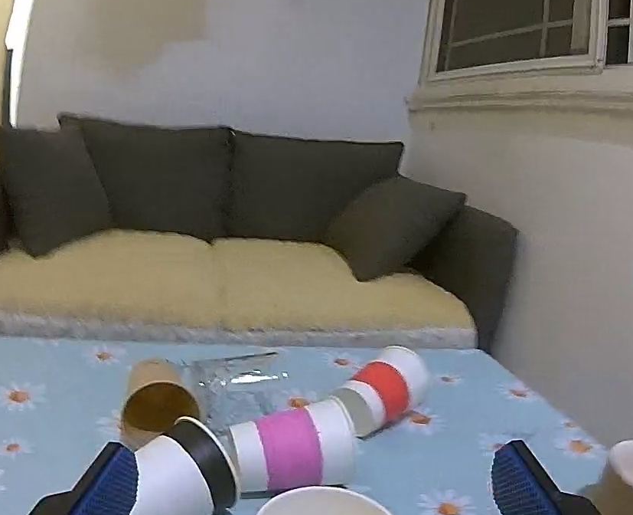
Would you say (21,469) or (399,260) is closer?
(21,469)

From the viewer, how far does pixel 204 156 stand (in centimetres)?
135.6

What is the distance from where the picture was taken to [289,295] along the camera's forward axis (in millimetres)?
982

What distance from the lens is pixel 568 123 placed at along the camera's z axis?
916mm

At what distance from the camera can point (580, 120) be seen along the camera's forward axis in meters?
0.878

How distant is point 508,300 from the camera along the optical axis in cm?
108.2

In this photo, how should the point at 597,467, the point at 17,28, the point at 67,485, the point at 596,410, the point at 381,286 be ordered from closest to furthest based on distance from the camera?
1. the point at 67,485
2. the point at 597,467
3. the point at 596,410
4. the point at 381,286
5. the point at 17,28

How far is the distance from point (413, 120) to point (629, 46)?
0.910 m

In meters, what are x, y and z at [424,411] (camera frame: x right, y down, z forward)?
(0.123, 0.172, 0.507)

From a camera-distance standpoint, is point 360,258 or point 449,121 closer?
point 360,258

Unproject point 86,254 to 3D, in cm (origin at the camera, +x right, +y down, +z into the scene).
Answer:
(-52.5, -2.0, 99.6)

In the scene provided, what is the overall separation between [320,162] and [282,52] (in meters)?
0.431

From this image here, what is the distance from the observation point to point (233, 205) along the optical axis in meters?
1.416

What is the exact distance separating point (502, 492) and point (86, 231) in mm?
1191

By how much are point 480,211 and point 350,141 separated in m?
0.519

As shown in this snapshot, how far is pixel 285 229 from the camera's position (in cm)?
142.4

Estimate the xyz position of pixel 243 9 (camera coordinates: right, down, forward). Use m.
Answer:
(-0.243, -0.840, 1.424)

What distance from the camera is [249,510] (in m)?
0.319

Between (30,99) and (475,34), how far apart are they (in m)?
1.439

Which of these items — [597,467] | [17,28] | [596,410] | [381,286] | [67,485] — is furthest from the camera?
[17,28]

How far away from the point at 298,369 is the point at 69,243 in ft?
2.488

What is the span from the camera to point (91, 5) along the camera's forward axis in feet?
4.260
